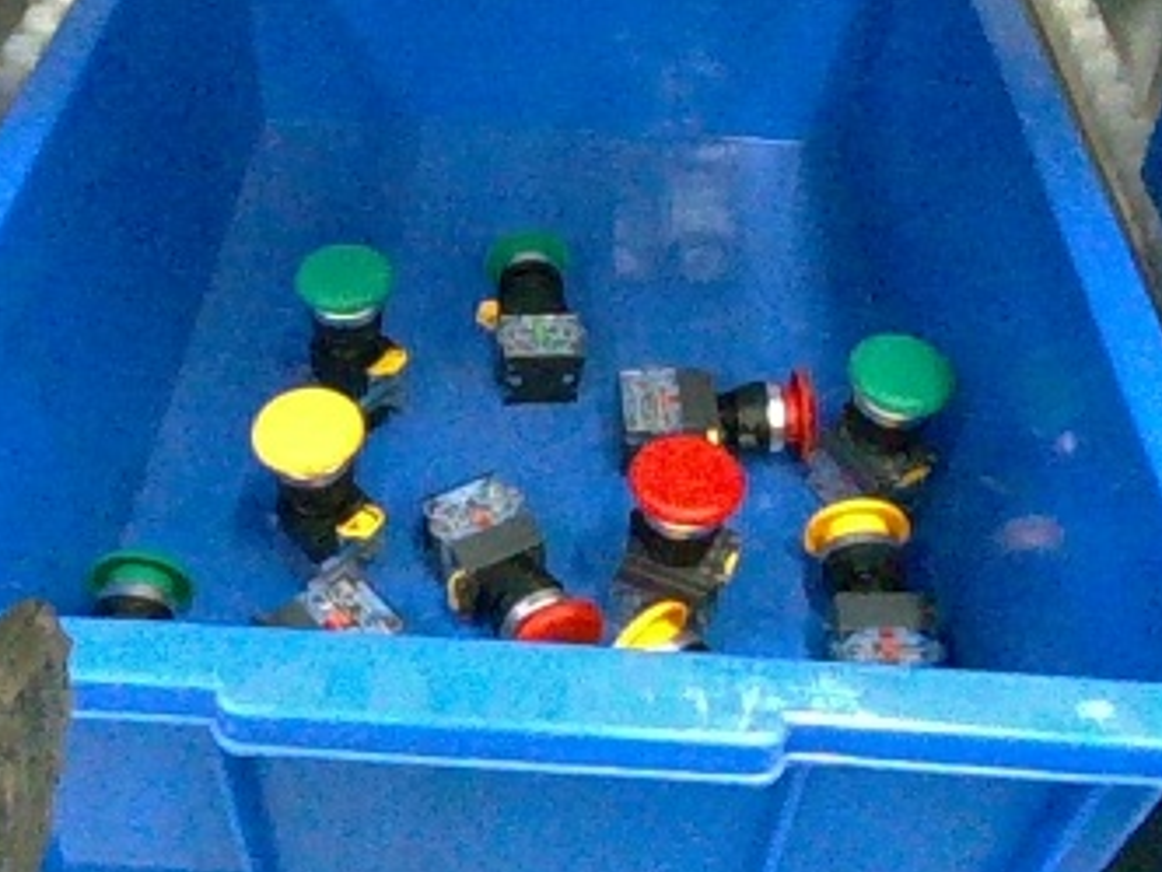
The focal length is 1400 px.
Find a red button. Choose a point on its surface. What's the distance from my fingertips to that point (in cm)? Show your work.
Where the fingertips would meet: at (621, 638), depth ≈ 10.2 cm
Red button: at (684, 488), depth ≈ 48.8 cm
Ahead = object depth − fingertip depth = 48.8 − 10.2 = 38.6 cm
Right of the fingertips ≈ 5.6 cm
Down from the fingertips ≈ 2.9 cm
Total distance = √(ahead² + right² + down²) = √(38.6² + 5.6² + 2.9²) = 39.1 cm
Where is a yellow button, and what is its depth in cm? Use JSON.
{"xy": [309, 436], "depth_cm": 51.5}
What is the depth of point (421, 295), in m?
0.66
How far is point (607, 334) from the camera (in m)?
0.64
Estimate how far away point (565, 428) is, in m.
0.59
